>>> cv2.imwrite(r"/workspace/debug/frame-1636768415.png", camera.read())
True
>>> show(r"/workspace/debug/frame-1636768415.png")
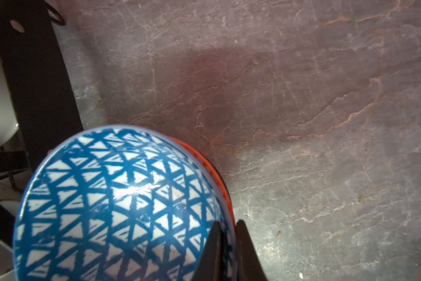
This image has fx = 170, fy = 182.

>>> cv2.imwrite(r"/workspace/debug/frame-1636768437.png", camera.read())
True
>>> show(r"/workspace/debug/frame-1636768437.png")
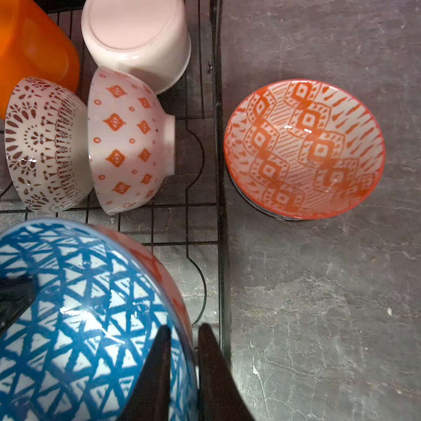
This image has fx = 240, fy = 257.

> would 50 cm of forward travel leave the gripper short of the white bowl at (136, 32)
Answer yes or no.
no
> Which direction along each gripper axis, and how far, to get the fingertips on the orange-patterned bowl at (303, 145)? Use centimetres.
I'd say 12.1 cm to the right, 3.2 cm up and 16.5 cm forward.
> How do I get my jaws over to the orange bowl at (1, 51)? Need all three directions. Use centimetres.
Move the gripper 14.9 cm to the left, 10.6 cm up and 17.4 cm forward.
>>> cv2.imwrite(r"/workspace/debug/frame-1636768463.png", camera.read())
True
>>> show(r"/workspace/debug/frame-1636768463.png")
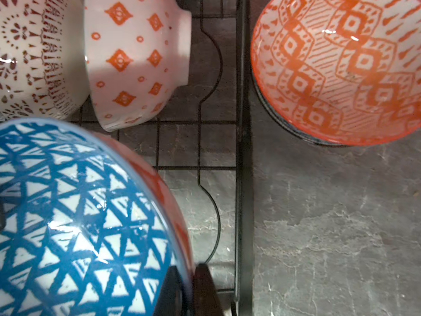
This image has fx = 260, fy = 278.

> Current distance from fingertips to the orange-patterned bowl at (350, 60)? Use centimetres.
20.3 cm in a straight line.
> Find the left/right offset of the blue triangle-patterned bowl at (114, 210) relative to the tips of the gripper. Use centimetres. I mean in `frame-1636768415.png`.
That's 7.7 cm to the left.
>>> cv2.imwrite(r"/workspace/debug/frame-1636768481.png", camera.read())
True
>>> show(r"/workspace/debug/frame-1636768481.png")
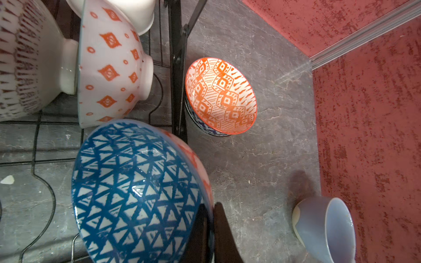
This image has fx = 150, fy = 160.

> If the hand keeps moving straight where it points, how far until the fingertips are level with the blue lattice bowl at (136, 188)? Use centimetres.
Around 4.4 cm to go.
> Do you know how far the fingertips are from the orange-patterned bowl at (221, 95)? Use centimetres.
Close to 19.9 cm.
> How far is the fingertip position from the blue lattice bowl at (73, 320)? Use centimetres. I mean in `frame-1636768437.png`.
Around 8.5 cm to the blue lattice bowl at (73, 320).
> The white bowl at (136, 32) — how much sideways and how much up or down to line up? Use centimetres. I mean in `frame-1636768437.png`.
It needs 3.7 cm to the left and 12.1 cm up.
